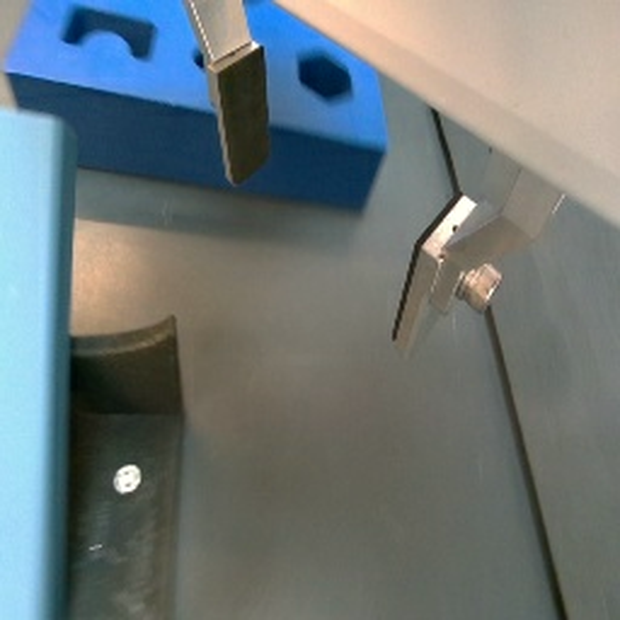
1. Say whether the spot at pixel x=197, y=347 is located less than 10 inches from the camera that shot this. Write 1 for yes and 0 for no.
1
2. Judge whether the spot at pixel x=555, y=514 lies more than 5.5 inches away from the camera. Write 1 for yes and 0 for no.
1
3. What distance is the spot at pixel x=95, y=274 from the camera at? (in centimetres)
22.4 centimetres
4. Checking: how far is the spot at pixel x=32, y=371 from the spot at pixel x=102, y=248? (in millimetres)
119 millimetres
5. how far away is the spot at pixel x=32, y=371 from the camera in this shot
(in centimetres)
12.6 centimetres
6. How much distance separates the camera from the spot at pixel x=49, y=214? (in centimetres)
12.7 centimetres
